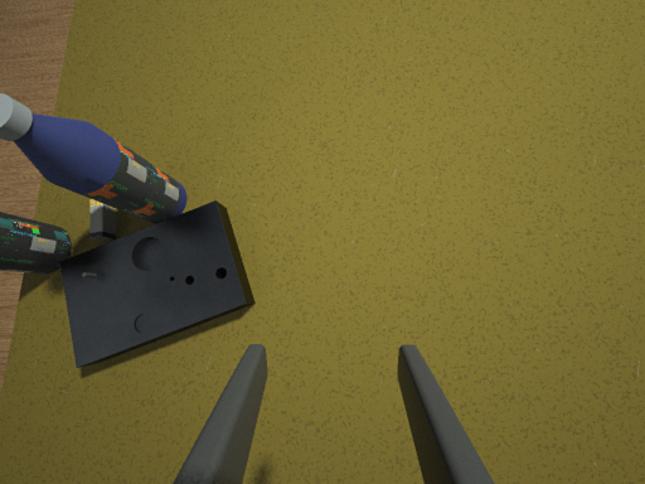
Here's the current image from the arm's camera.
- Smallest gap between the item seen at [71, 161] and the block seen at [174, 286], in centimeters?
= 1
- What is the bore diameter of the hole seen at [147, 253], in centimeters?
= 4
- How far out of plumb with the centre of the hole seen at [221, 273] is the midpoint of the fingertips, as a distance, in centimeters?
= 15
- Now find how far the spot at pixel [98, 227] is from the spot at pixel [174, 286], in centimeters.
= 14
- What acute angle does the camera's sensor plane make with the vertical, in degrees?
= 77
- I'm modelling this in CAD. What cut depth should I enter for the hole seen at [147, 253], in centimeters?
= 1
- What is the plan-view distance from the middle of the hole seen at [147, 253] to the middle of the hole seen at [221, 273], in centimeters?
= 10
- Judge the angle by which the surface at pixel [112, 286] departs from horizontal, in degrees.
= 0
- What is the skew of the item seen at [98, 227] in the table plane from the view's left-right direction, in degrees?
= 81
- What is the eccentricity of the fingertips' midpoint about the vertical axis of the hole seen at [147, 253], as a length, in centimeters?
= 25
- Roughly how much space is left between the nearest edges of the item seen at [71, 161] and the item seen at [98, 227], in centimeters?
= 4
